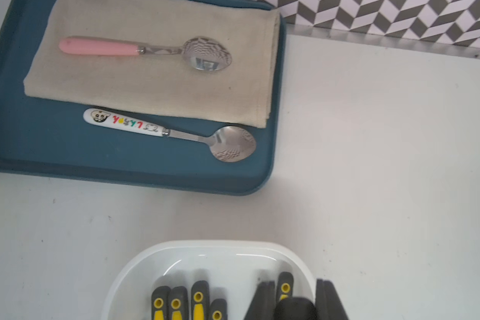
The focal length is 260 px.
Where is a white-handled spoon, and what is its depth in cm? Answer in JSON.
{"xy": [125, 123], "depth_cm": 27.8}
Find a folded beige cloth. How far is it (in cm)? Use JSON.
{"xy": [153, 83], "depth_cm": 29.4}
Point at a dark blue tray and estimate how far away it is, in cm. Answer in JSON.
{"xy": [13, 135], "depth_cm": 28.1}
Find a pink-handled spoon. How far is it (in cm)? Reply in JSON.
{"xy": [101, 47], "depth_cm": 29.2}
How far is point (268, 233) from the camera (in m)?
0.280
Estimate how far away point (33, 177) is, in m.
0.277
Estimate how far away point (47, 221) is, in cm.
26.7
